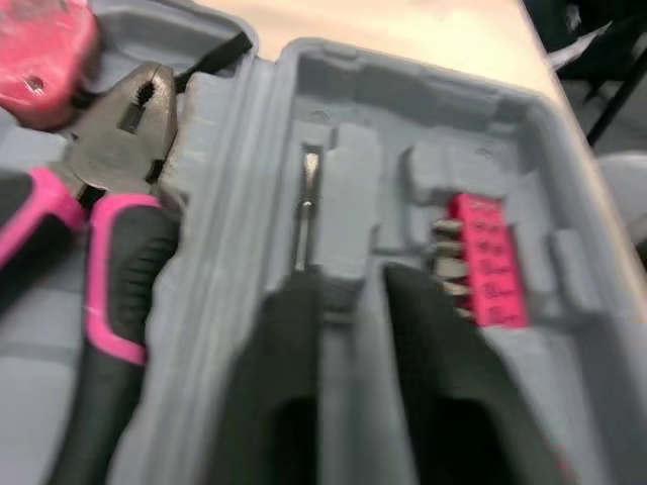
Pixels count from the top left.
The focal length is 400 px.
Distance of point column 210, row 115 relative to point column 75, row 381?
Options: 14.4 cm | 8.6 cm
8.6 cm
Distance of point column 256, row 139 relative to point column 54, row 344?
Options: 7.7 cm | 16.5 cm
7.7 cm
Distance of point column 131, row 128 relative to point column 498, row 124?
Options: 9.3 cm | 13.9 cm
13.9 cm
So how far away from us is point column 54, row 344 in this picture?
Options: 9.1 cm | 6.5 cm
9.1 cm
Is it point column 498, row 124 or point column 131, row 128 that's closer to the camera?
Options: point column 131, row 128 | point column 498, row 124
point column 131, row 128
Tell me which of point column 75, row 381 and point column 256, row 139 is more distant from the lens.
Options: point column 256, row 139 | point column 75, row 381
point column 256, row 139
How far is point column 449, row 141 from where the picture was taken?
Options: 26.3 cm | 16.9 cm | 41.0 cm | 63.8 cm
16.9 cm
